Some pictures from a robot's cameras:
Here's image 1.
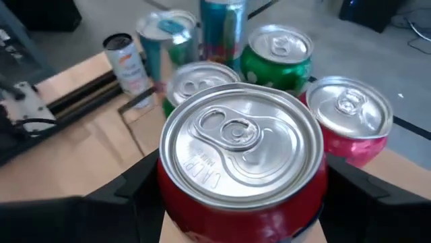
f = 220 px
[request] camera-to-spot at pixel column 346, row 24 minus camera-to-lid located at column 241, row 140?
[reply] 2.2 m.
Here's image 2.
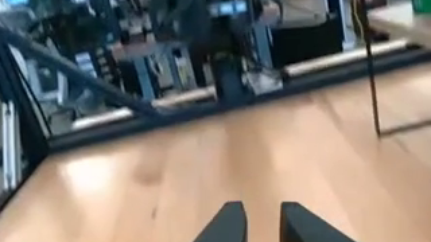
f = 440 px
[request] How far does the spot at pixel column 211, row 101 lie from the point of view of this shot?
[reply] 0.8 m.
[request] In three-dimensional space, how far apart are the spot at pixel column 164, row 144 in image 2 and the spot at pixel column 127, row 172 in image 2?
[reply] 0.1 m.
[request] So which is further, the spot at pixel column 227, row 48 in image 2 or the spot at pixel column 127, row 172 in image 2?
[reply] The spot at pixel column 227, row 48 in image 2.
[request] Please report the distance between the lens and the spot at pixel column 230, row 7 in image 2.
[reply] 0.6 m.
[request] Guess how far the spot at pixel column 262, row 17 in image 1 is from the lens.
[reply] 2.4 m.
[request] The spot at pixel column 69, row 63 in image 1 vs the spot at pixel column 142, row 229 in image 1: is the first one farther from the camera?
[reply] Yes.
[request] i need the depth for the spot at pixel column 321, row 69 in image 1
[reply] 1.8 m.
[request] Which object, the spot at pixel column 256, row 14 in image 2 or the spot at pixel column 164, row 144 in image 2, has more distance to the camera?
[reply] The spot at pixel column 164, row 144 in image 2.
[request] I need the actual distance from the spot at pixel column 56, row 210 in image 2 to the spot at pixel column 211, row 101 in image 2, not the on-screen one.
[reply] 0.3 m.
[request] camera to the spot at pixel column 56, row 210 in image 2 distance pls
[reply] 0.6 m.
